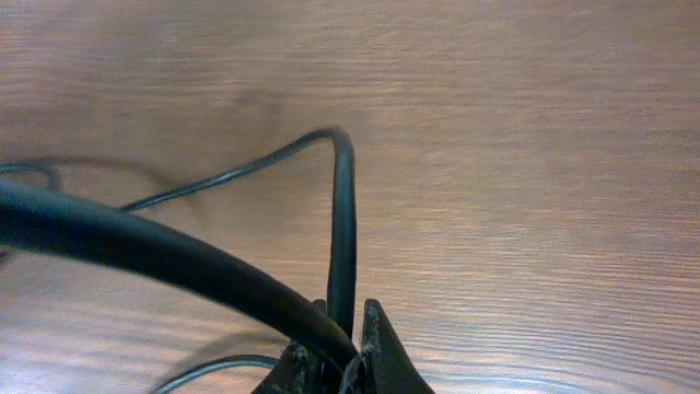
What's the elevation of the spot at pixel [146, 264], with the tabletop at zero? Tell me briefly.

It's 16.6 cm up.

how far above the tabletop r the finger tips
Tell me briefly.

I'd estimate 11.3 cm.

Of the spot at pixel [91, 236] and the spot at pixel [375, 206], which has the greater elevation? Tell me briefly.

The spot at pixel [91, 236] is higher.

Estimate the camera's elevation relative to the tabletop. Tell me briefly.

It's 21.3 cm up.

